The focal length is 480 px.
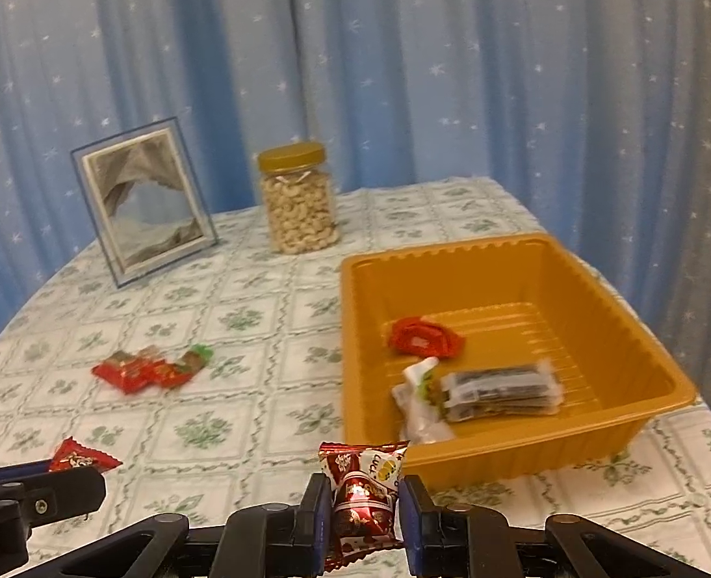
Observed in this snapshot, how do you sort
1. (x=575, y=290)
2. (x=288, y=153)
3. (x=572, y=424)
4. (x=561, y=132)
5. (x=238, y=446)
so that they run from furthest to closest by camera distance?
(x=561, y=132)
(x=288, y=153)
(x=575, y=290)
(x=238, y=446)
(x=572, y=424)

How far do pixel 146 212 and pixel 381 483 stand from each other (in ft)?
2.12

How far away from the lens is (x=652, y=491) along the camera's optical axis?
0.25 metres

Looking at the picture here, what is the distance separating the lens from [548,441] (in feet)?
0.83

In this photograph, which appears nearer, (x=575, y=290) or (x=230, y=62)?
(x=575, y=290)

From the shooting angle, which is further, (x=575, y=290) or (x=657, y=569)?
(x=575, y=290)

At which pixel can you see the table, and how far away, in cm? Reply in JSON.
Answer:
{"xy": [249, 402], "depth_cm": 39.9}

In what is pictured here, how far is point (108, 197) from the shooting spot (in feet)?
2.07

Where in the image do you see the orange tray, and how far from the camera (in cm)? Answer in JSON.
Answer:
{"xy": [503, 454], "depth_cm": 25.6}

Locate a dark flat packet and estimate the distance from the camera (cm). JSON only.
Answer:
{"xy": [500, 389], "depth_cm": 33.2}

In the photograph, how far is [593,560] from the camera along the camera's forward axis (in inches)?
2.50

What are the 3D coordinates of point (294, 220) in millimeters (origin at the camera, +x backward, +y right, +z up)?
(-648, -81, 93)

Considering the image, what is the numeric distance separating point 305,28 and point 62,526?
32.83 inches

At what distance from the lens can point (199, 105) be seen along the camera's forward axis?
0.91 metres

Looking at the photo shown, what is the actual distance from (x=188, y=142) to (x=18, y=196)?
0.44 metres

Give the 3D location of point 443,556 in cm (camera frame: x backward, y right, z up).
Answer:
(-8.5, 1.8, -5.2)

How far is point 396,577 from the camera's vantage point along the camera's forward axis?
23.5 centimetres

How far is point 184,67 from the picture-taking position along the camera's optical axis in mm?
852

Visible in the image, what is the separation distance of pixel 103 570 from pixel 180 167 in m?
0.71

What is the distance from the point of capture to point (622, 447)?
0.28 metres

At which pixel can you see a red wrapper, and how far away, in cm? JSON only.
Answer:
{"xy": [425, 337], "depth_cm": 41.1}

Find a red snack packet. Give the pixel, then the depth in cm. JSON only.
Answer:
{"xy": [363, 493], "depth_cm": 12.7}
